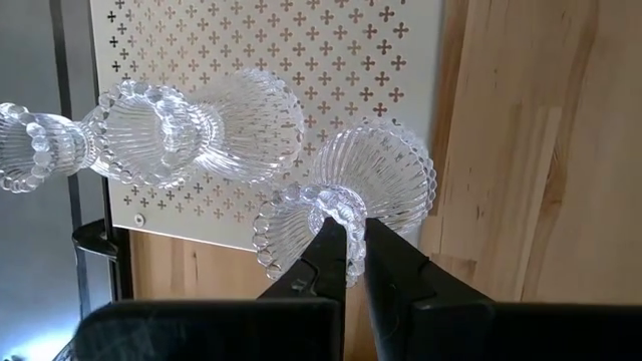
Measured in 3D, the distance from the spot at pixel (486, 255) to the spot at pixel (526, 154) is 0.104m.
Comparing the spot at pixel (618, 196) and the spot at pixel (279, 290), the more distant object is the spot at pixel (618, 196).
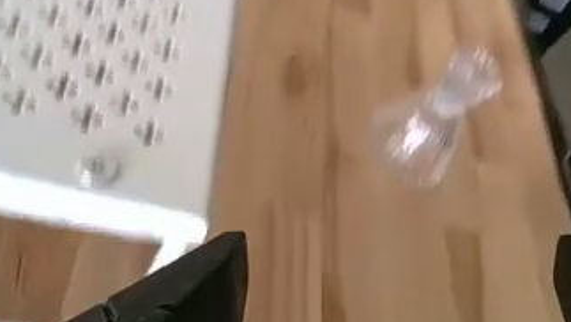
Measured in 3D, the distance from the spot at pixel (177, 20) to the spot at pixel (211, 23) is 0.010m.
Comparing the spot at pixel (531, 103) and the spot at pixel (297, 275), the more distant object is the spot at pixel (531, 103).
